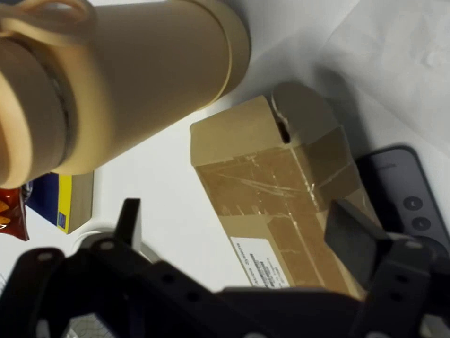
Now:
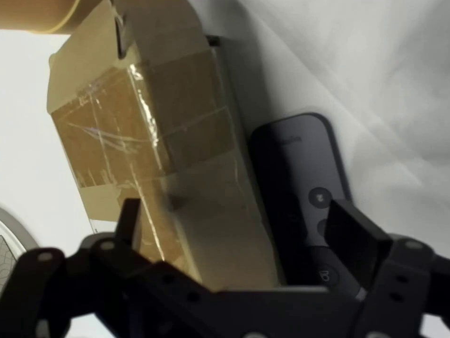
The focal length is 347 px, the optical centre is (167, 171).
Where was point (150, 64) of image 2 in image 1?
[306, 144]
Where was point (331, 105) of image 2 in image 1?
[415, 140]
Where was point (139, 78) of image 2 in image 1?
[300, 154]
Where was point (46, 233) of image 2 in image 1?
[168, 248]
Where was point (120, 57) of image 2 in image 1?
[285, 142]
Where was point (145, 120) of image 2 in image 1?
[305, 179]
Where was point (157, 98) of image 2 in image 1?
[312, 164]
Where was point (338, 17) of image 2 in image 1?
[417, 83]
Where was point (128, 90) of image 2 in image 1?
[290, 161]
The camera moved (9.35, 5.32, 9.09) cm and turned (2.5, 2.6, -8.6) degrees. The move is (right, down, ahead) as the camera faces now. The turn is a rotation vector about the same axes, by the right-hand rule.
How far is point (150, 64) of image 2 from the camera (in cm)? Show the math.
Match in image 1: (306, 144)
Lens distortion: small
Without the rotation = (306, 144) rotated by (-2.5, -2.6, 8.6) degrees = (289, 179)
Parallax in x = 289 - 150 = 139 px
Pixels from centre = 289 - 167 = 122 px
Depth = (focal length * move right - pixels from centre * move ahead) / parallax = (347 * 9.35 - 122 * 9.09) / 139 = (3244.45 - 1108.98) / 139 = 2135.47 / 139 = 15.4 cm
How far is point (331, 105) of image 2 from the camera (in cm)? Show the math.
Match in image 1: (415, 140)
Lens distortion: small
Without the rotation = (415, 140) rotated by (-2.5, -2.6, 8.6) degrees = (392, 191)
Parallax in y = 191 - 105 = 86 px
Pixels from centre = 191 - 171 = 20 px
Depth = (focal length * move down - pixels from centre * move ahead) / parallax = (347 * 5.32 - 20 * 9.09) / 86 = (1846.04 - 181.8) / 86 = 1664.24 / 86 = 19.4 cm
